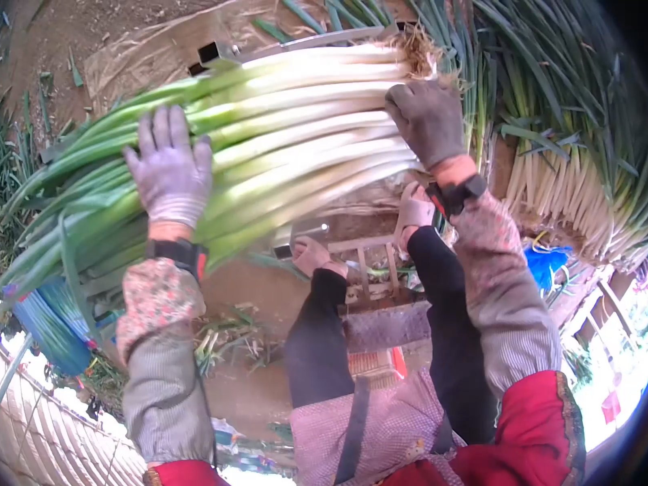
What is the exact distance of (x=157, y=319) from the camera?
19.6cm

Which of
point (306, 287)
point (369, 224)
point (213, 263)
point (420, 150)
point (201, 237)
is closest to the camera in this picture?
point (420, 150)

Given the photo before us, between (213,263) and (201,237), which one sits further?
(213,263)

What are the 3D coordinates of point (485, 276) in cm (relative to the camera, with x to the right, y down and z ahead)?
(19.5, 4.1, 25.2)

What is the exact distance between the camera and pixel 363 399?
43.5 centimetres

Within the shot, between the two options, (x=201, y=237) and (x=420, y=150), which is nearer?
(x=420, y=150)

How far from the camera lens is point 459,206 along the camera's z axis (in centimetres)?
27.3

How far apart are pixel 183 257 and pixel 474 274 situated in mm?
346

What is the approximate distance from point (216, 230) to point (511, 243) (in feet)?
1.28

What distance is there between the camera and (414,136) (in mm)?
275

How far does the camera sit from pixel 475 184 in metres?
0.25

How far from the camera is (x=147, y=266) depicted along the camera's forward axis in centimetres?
21.9

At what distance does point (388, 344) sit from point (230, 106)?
78.7cm

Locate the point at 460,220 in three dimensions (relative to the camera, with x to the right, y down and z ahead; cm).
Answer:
(16.5, -2.5, 26.7)

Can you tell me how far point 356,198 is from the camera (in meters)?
0.76

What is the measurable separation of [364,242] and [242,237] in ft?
1.70

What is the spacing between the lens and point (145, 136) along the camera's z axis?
0.23m

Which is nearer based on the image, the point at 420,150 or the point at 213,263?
the point at 420,150

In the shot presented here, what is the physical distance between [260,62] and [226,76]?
5.1 centimetres

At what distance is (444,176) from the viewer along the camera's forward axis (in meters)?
0.27

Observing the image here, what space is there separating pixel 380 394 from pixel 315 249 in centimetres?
50.6

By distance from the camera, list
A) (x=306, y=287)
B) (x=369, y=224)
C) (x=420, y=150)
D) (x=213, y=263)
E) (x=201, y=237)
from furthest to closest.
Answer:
1. (x=306, y=287)
2. (x=369, y=224)
3. (x=213, y=263)
4. (x=201, y=237)
5. (x=420, y=150)

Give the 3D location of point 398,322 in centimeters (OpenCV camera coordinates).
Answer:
(23.0, 24.2, 71.1)
